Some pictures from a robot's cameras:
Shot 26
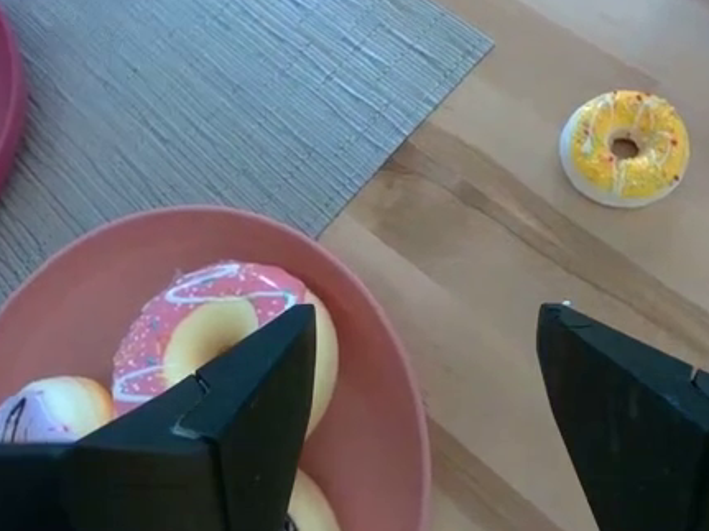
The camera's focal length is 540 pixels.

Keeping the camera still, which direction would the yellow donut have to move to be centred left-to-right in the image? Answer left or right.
Left.
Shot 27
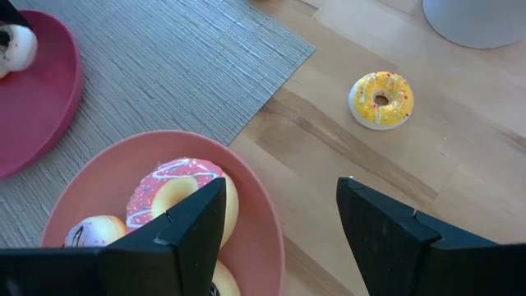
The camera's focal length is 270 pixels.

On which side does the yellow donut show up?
Right.
